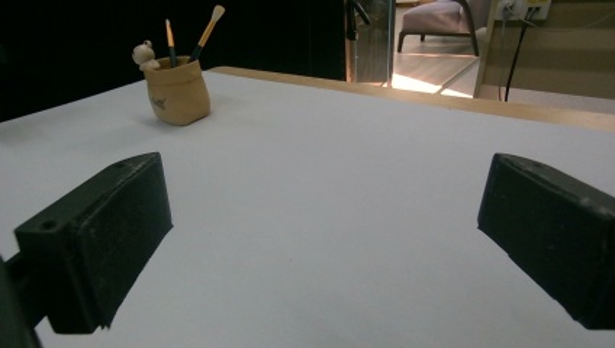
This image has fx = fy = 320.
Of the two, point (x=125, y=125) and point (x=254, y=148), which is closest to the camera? Point (x=254, y=148).
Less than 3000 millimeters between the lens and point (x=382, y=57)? Yes.
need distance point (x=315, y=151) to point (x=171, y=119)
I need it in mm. 218 millimeters.
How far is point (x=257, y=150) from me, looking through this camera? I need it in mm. 346 millimeters.
